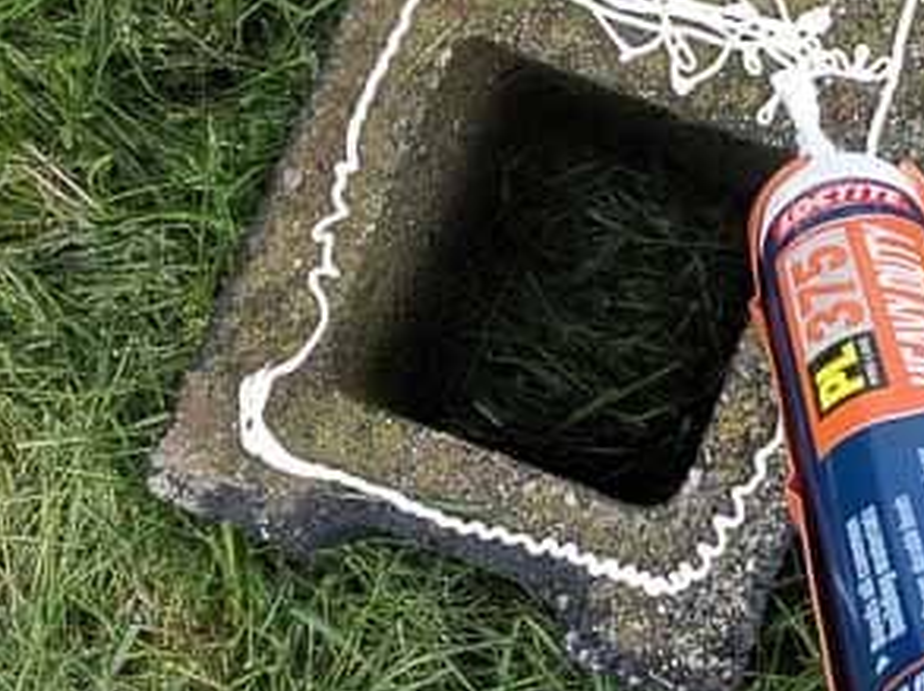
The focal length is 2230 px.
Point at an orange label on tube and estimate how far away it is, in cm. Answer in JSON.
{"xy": [875, 329], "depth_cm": 55.7}
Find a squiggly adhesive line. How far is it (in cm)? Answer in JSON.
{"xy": [635, 39], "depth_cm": 74.9}
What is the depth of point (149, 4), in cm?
83.2
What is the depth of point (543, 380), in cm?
84.2
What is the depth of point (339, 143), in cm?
74.5
